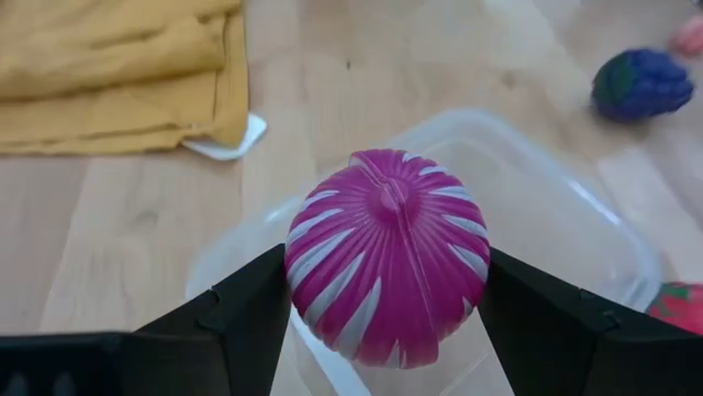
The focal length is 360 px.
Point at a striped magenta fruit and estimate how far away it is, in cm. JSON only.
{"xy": [389, 252], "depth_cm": 8.0}
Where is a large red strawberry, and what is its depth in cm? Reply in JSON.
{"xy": [677, 306], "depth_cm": 15.5}
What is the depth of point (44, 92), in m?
0.24
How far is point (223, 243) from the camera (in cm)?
20.1
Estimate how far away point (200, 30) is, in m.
0.27
